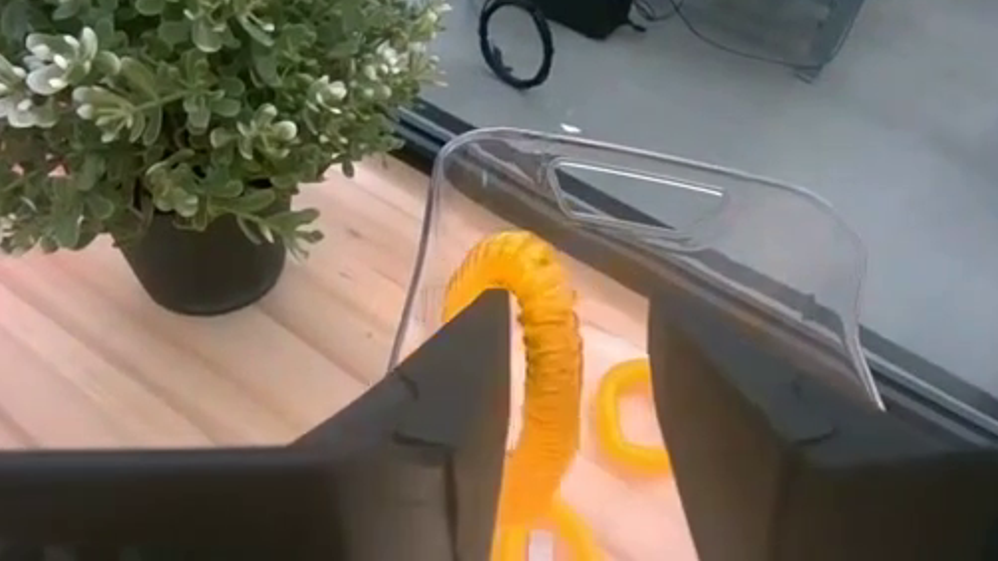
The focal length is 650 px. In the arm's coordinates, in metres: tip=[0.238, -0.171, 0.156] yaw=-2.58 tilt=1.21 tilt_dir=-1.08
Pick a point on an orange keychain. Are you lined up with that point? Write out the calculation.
Orange keychain: at (539, 341)
Spot straight below the gripper: (584, 317)
Gap right in the picture: about -0.008 m
Gap up in the picture: about -0.005 m
Picture right, in the arm's axes = (cos(yaw), sin(yaw)) = (cos(-2.58), sin(-2.58)) = (-0.846, -0.533)
Picture up, in the arm's axes = (-sin(yaw), cos(yaw)) = (0.533, -0.846)
Move = gap right * picture right + gap up * picture up = -0.008 * (-0.846, -0.533) + (-0.005) * (0.533, -0.846) = (0.004, 0.008) m
Target = tip + move = (0.238, -0.171) + (0.004, 0.008) = (0.242, -0.163) m
Distance to move = sqrt(0.004^2 + 0.008^2) = 0.009 m
Lined up (within 0.02 m)? 0.009 < 0.02, so yes
